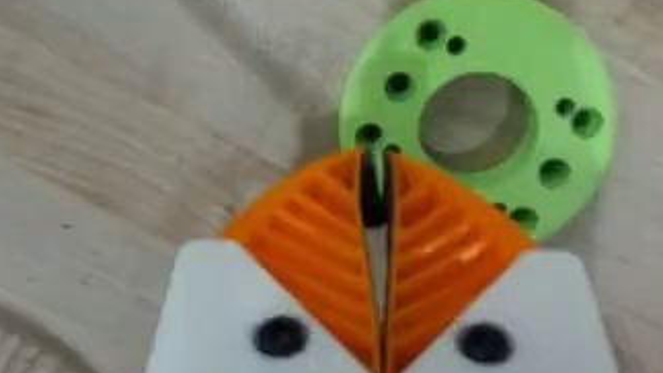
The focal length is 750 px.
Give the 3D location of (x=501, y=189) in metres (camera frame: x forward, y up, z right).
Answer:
(0.242, -0.001, 0.055)

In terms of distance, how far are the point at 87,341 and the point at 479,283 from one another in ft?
0.60

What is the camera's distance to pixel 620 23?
9.53 inches

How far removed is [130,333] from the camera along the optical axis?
286 millimetres

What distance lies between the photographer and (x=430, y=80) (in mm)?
230

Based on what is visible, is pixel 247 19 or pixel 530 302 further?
pixel 247 19

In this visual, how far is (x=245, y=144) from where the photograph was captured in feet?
0.86

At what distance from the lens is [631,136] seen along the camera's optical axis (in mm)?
254

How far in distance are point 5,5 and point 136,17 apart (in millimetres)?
44

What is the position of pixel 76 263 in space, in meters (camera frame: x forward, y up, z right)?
(0.279, -0.028, -0.092)

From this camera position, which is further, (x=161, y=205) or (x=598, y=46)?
(x=161, y=205)

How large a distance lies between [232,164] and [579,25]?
0.417ft

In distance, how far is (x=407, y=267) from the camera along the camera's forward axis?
0.16m

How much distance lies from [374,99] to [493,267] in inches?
3.45

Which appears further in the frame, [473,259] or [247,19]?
[247,19]

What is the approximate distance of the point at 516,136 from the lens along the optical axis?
0.25 meters

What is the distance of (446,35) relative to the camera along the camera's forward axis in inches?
8.90
